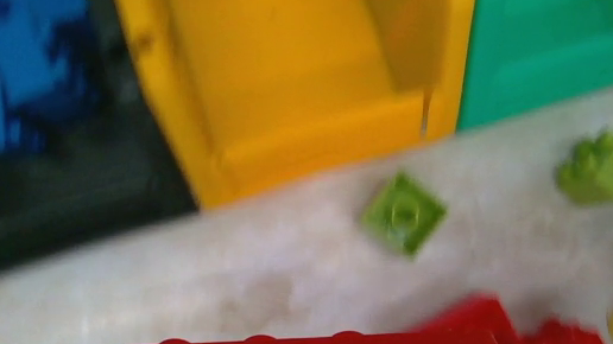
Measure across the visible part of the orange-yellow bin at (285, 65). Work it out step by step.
Real size ≈ 12.5 cm
Opposite edges: (140, 80), (462, 80)
Size in the image = 462 - 140 = 322 px
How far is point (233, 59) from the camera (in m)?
0.235
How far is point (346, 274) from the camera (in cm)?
24.2
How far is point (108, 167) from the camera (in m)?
0.231
